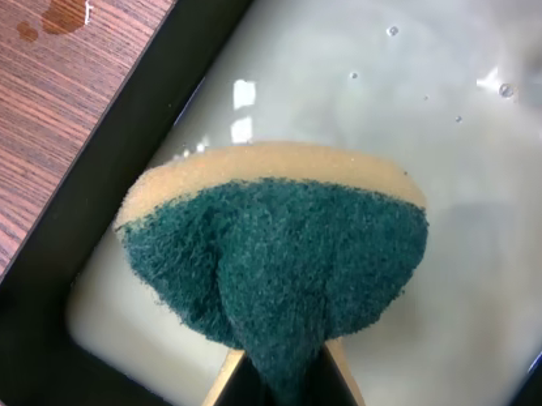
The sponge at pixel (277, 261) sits 7.4 centimetres from the camera.
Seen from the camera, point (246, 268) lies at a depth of 7.4 centimetres.
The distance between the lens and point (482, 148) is 16.3 centimetres.
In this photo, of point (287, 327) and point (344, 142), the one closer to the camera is point (287, 327).
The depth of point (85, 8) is 17.0 centimetres.
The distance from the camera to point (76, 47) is 17.0 centimetres.
